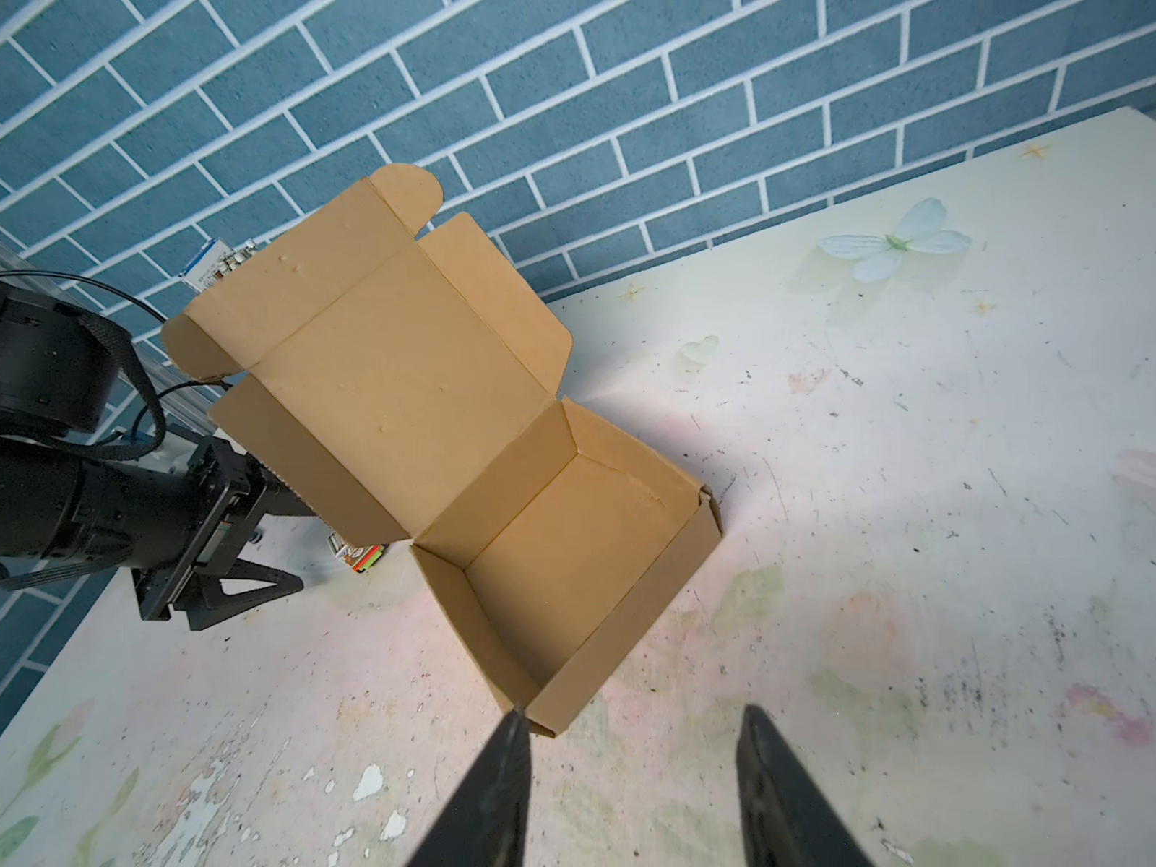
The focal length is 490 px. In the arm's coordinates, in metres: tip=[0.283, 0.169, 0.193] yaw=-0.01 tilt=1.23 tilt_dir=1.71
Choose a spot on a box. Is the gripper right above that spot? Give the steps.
Box: pixel (404, 417)
Going straight down, the gripper lands at: (774, 844)
Gap right in the picture ≈ -0.199 m
Gap up in the picture ≈ 0.230 m
Picture right, in the arm's axes = (cos(yaw), sin(yaw)) = (cos(-0.01), sin(-0.01)) = (1.000, -0.010)
Picture up, in the arm's axes = (-sin(yaw), cos(yaw)) = (0.010, 1.000)
Move = gap right · picture right + gap up · picture up = -0.199 · (1.000, -0.010) + 0.230 · (0.010, 1.000) = (-0.197, 0.232) m
Target = tip + move = (0.283, 0.169) + (-0.197, 0.232) = (0.086, 0.401) m
Distance to move = √((-0.197)² + 0.232²) = 0.304 m
Lined up (within 0.02 m)? 0.304 ≥ 0.02, so no
